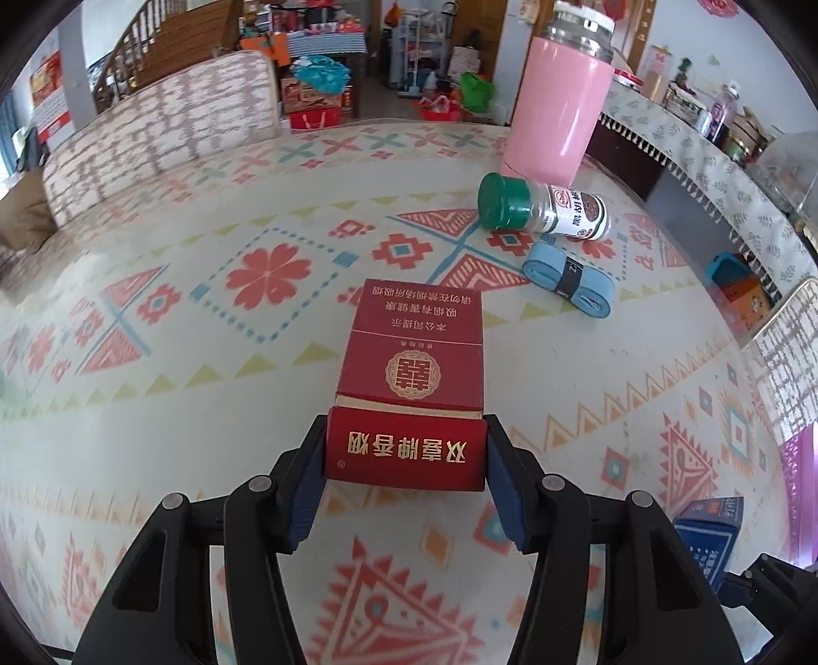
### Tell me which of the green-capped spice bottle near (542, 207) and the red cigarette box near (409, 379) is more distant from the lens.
green-capped spice bottle

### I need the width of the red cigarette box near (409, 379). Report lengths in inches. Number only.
2.1

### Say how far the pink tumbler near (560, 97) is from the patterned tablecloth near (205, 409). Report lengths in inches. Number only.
11.8

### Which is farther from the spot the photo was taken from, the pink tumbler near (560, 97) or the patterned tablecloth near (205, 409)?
pink tumbler

